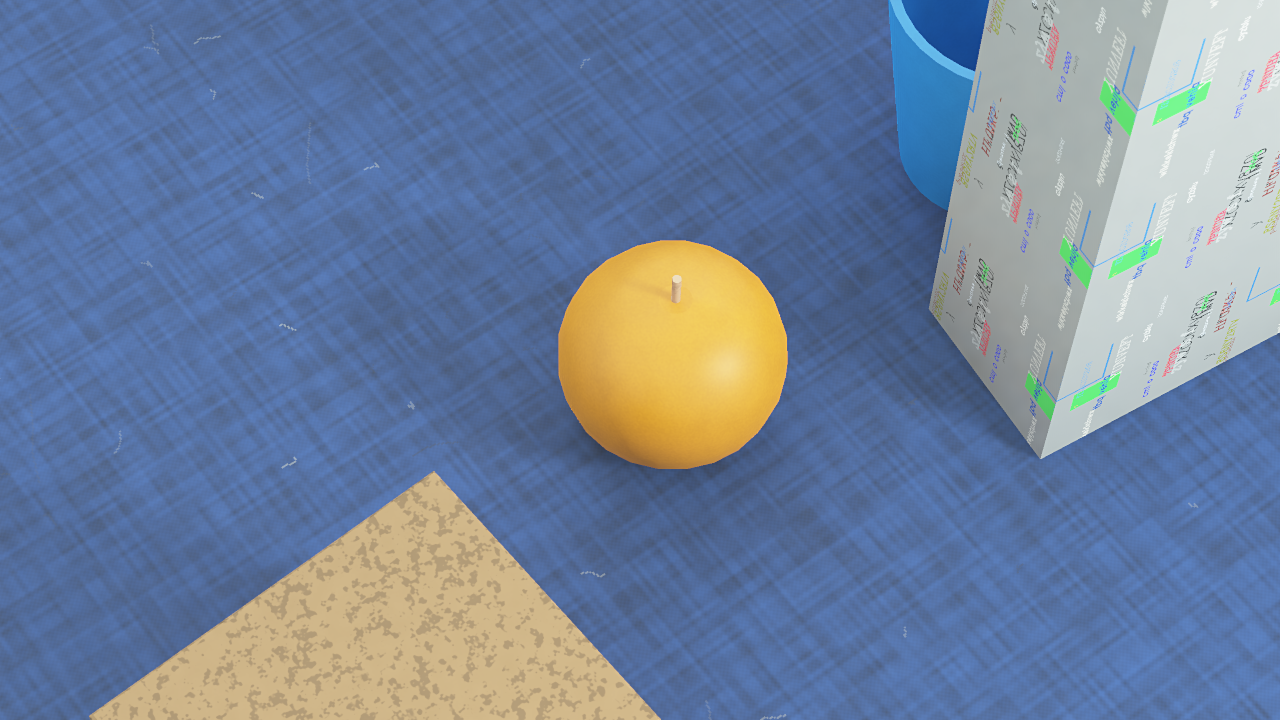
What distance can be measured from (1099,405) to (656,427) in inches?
5.02

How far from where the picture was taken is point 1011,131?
0.776 m

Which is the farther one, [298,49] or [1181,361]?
[298,49]

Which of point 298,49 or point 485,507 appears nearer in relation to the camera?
point 485,507

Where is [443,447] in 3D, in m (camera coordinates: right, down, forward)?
(-0.055, 0.024, 0.854)

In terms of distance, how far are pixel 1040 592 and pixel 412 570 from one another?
7.47 inches

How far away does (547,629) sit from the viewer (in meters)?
0.734

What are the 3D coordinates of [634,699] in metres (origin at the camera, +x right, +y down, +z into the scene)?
(-0.001, 0.080, 0.725)

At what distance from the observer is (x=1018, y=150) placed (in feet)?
2.551

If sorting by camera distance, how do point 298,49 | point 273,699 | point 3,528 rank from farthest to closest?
point 298,49 > point 3,528 > point 273,699

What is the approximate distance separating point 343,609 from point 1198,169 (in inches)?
9.29

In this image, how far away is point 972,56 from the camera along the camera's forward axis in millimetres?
910

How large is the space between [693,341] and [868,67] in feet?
0.502

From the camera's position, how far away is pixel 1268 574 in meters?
0.839

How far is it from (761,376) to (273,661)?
164mm

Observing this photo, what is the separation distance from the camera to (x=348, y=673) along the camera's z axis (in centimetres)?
72.7

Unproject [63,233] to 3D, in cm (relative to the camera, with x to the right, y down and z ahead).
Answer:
(-16.7, -3.7, 88.7)

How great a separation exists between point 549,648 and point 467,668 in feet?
0.066

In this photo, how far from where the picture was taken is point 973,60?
2.990 feet

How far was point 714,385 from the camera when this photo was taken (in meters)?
0.809

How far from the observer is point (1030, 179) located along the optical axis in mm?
779

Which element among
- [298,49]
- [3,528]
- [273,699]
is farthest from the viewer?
[298,49]
